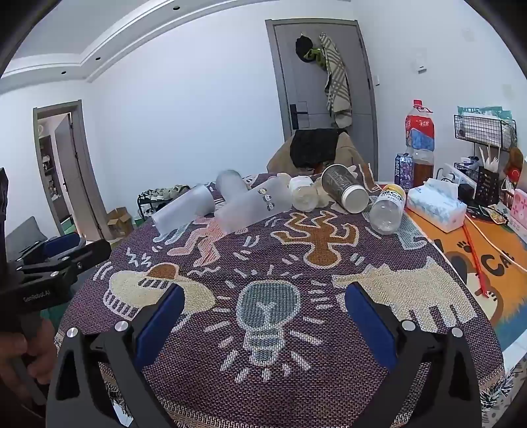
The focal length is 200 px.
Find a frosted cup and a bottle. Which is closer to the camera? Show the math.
Frosted cup: pixel (269, 198), depth ≈ 41.0 cm
Bottle: pixel (388, 207), depth ≈ 30.9 cm
Depths: 30.9 < 41.0
Closer: bottle
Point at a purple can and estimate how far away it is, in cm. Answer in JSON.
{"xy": [403, 177], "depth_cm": 47.7}
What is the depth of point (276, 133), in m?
1.71
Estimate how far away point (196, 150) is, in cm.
185.4
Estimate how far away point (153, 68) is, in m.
1.43
